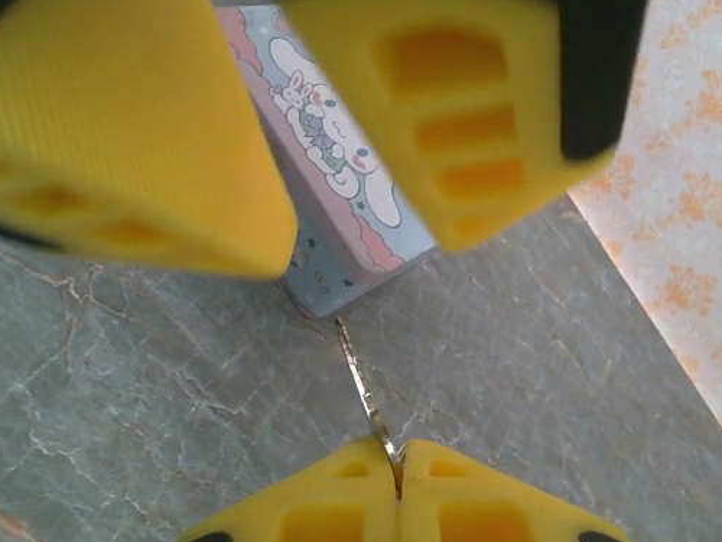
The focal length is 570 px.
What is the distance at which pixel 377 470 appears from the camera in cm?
8.1

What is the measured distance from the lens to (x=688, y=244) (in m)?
0.53

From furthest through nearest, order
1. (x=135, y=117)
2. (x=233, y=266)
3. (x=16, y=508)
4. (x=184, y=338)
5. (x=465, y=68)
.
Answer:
(x=184, y=338) > (x=16, y=508) > (x=233, y=266) > (x=135, y=117) > (x=465, y=68)

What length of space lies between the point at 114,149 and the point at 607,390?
1.579ft

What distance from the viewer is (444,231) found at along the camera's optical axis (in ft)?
0.25

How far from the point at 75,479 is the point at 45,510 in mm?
15

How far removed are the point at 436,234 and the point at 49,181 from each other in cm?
4.7

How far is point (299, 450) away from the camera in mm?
310

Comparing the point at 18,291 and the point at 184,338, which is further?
the point at 184,338

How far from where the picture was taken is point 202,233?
0.08 meters

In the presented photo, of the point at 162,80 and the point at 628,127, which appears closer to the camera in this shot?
the point at 162,80

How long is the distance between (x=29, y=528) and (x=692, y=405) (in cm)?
54.2

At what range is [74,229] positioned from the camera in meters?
0.07

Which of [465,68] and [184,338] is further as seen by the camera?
[184,338]

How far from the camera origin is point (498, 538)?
0.07 meters

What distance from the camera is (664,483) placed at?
0.46 metres

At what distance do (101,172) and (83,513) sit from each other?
0.23 meters

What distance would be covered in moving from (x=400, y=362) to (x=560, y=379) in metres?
0.16

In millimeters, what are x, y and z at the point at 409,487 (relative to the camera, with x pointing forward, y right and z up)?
(75, 6, -29)

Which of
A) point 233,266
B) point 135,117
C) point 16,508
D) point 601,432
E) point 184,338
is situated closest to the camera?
point 135,117

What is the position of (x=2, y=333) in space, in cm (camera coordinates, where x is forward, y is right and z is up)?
(26.3, -16.0, -2.8)

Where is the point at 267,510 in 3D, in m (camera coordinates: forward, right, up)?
(0.071, -0.011, -0.029)

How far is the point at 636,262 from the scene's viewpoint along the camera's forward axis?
1.877ft
